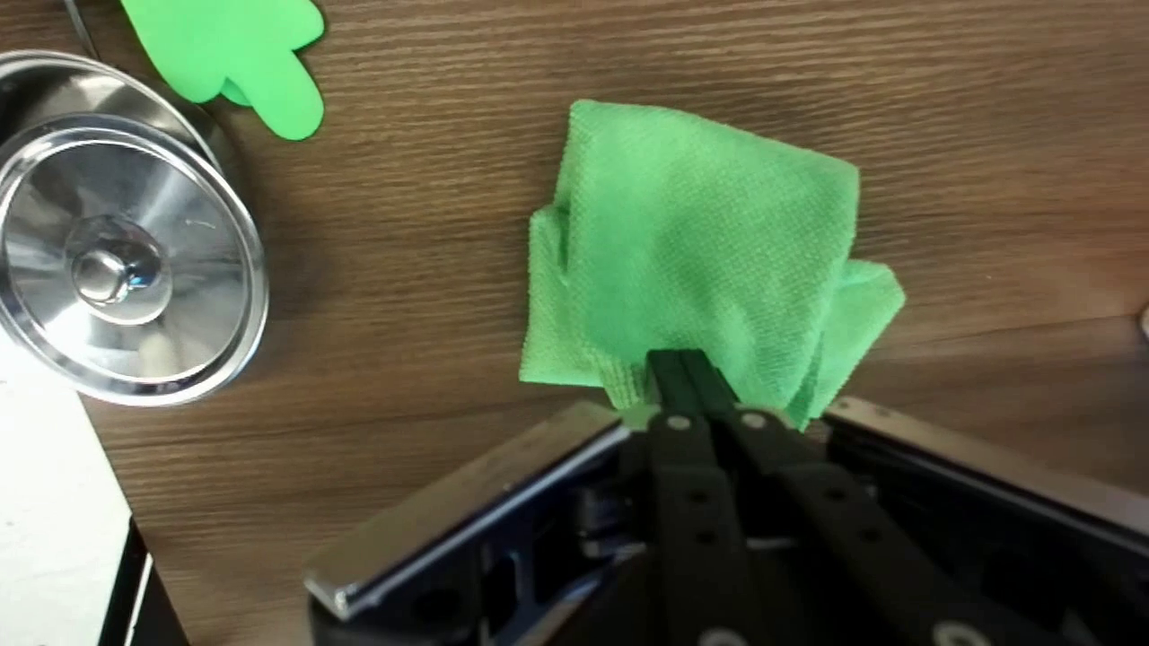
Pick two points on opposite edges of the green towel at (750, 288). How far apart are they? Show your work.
Real span ≈ 12.3 cm
Opposite edges: (530, 225), (884, 327)
Span in pixels = √((884 - 530)² + (327 - 225)²) = 368 px
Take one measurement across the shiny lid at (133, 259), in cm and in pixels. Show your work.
Real span ≈ 9.9 cm
Opposite edges: (133, 121), (133, 404)
Span in pixels = 404 - 121 = 283 px
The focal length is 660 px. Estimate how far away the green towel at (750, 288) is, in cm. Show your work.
Depth = focal length · real span / span in pixels = 660 · 12.3 / 368 = 22.1 cm
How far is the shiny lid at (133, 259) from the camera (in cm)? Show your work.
Depth = focal length · real span / span in pixels = 660 · 9.9 / 283 = 23.1 cm
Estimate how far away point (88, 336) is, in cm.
22.9
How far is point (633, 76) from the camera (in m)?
0.226
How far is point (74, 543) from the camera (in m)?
1.226
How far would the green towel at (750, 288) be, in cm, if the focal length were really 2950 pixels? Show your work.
Depth = focal length · real span / span in pixels = 2950 · 12.3 / 368 = 98.6 cm
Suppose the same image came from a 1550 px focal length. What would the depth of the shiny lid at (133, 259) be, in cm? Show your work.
Depth = focal length · real span / span in pixels = 1550 · 9.9 / 283 = 54.2 cm
